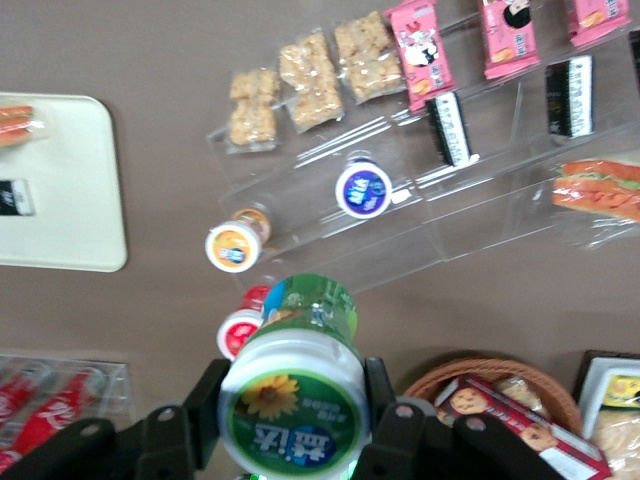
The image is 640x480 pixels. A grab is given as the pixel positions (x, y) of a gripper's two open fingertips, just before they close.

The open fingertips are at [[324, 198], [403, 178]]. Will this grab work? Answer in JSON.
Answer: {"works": true}

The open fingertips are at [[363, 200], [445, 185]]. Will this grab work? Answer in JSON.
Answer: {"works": false, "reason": "finger_hits_object"}

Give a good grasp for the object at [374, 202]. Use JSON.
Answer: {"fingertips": [[328, 190], [397, 182]]}

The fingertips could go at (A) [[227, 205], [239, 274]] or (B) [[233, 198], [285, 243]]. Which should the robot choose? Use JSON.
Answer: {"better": "A", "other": "slips"}

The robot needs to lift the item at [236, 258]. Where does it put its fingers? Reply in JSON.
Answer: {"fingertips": [[215, 217], [264, 263]]}

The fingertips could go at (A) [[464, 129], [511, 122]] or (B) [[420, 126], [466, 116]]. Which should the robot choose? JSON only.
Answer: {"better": "B", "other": "finger_hits_object"}

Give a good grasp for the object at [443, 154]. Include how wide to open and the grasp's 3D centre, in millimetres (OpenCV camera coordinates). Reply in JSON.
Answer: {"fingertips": [[421, 137], [469, 122]], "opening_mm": 52, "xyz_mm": [131, -120, 418]}

